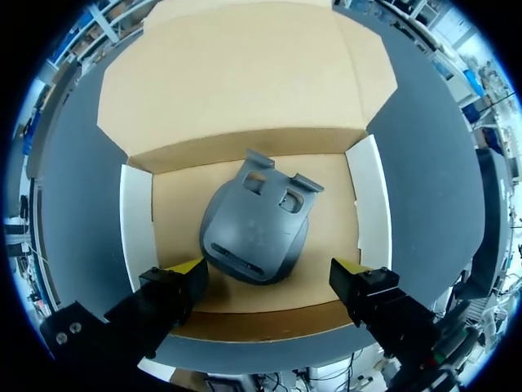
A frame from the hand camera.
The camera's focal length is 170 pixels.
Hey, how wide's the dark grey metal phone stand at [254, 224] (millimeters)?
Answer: 84 mm.
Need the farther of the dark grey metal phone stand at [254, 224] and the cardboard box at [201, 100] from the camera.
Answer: The dark grey metal phone stand.
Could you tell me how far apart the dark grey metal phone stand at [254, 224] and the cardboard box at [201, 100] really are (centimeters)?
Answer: 10.0 cm.
